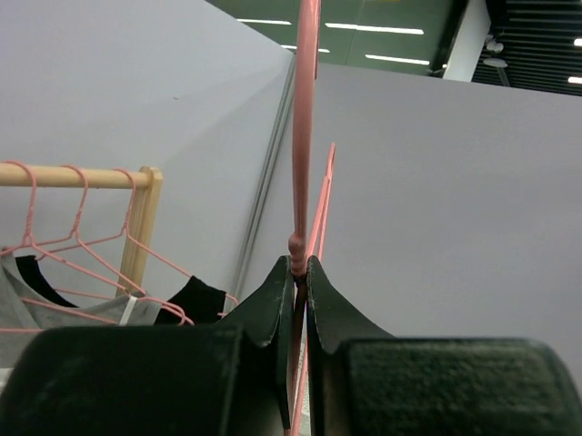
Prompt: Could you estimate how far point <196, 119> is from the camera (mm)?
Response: 903 mm

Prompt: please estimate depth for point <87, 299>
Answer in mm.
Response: 845 mm

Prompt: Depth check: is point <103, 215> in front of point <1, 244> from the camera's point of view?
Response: no

